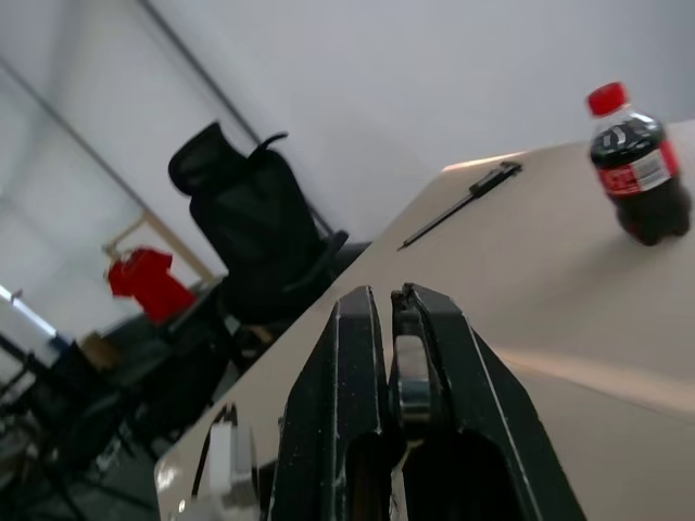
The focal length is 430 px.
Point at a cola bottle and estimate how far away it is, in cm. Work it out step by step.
Location: (633, 157)
Endpoints: (603, 85), (666, 236)
Size in pixels = √((666 − 603)² + (236 − 85)²) = 164 px
Actual size ≈ 14.5 cm
Distance from the camera = focal length × actual size / size in pixels = 430 × 14.5 / 164 = 38.0 cm
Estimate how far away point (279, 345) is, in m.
0.743
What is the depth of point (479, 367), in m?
0.068
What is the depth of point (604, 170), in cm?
37.1
